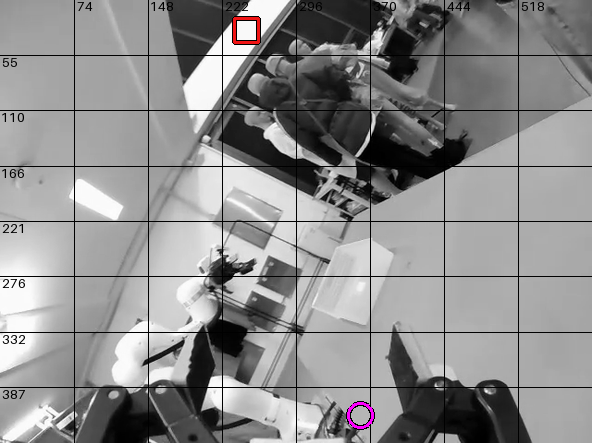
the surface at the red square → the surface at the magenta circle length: 5.18 metres
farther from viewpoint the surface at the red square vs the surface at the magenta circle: The surface at the red square
